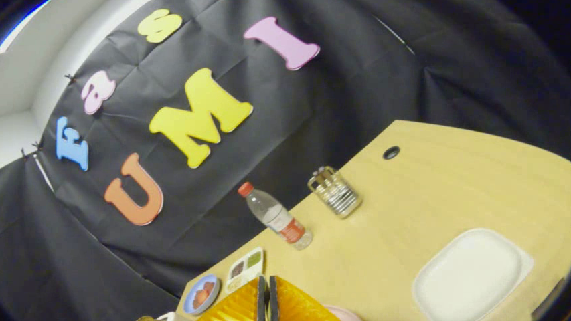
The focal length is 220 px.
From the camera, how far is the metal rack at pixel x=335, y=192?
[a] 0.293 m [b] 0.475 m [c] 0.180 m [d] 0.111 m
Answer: b
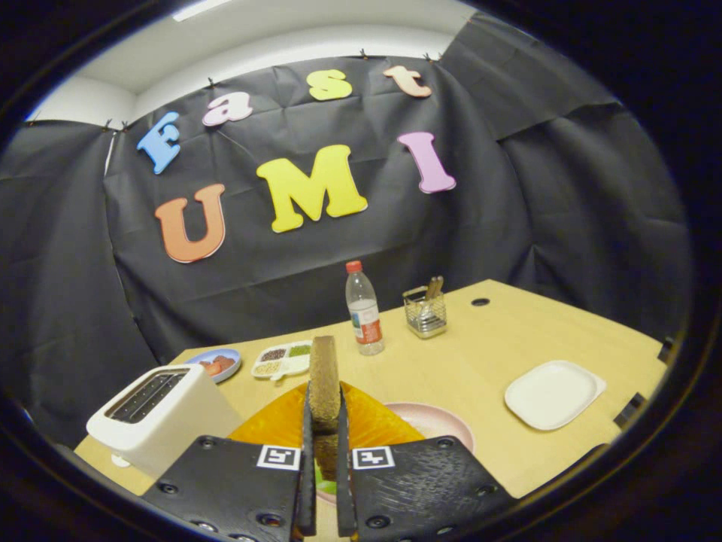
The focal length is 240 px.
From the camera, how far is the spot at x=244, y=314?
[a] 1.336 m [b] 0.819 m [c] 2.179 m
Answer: b
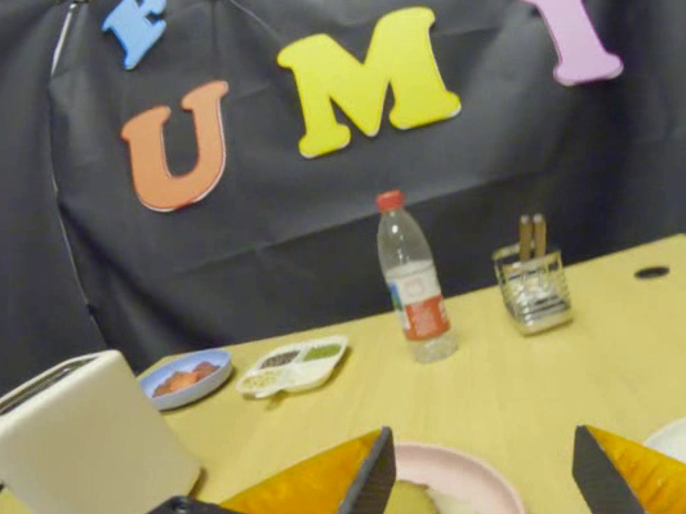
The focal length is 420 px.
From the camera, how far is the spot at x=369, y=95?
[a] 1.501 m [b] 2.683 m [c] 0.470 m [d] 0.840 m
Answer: d
